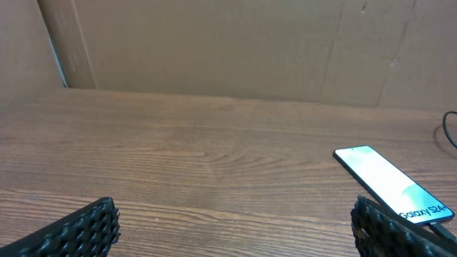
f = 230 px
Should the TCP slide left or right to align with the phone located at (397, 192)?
Right
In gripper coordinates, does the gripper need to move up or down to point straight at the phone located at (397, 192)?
Down
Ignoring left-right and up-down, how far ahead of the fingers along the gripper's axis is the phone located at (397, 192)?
0.180 m
